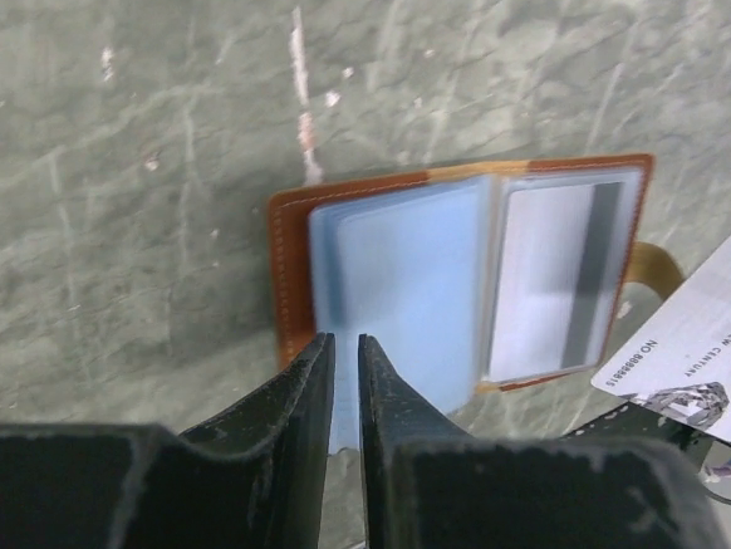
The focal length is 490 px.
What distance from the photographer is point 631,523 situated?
30mm

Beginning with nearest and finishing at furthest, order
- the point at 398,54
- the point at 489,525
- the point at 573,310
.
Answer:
the point at 489,525 → the point at 398,54 → the point at 573,310

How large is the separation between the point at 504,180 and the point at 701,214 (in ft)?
0.53

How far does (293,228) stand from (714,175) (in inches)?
9.37

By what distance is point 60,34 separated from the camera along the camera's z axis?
110 millimetres

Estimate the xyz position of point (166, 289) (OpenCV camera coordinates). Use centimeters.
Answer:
(-5.8, 0.4, 14.2)

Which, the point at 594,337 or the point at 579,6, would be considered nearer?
the point at 579,6

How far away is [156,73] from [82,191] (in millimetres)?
35

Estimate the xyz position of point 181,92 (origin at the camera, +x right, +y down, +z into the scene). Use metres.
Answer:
(-0.047, -0.047, 0.126)

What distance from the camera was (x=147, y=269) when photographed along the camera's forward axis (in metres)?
0.14

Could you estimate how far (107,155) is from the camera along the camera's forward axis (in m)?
0.12

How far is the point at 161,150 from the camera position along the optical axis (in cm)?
12.9

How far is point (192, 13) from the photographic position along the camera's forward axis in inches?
4.77

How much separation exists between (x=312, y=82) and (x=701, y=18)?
0.18 metres

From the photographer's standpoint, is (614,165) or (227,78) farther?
(614,165)

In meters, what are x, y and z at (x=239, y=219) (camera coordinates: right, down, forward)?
(-0.037, -0.016, 0.145)

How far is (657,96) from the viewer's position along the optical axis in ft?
0.70

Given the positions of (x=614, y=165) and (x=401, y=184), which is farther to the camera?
(x=614, y=165)

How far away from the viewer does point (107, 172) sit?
0.408 feet

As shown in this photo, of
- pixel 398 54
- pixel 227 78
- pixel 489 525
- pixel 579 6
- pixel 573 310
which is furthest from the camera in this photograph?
pixel 573 310

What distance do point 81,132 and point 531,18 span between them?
14.6cm

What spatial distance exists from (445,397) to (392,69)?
12.3cm

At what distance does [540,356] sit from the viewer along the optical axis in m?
0.22
